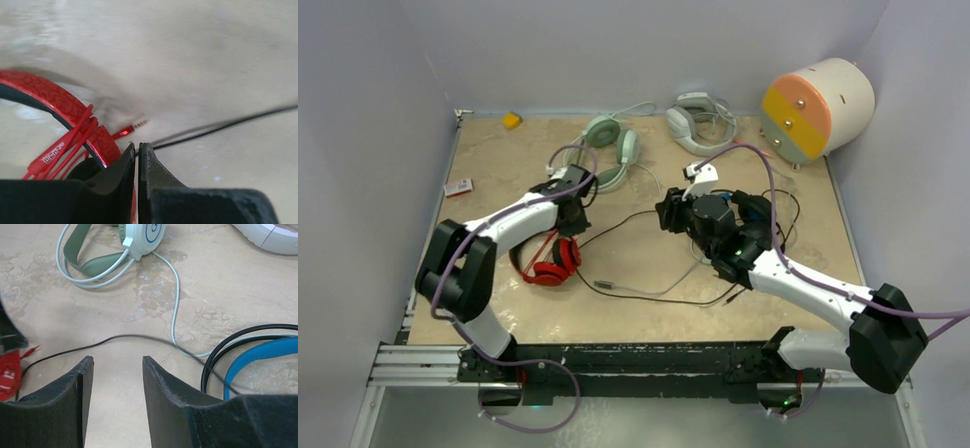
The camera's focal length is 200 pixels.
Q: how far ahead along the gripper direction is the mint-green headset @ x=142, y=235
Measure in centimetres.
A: about 26.0 centimeters
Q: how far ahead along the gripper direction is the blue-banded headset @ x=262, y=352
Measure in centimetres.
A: about 6.8 centimeters
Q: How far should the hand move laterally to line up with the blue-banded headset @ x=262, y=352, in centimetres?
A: right: 18.8 centimeters
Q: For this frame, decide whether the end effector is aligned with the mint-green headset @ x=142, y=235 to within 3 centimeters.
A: nope
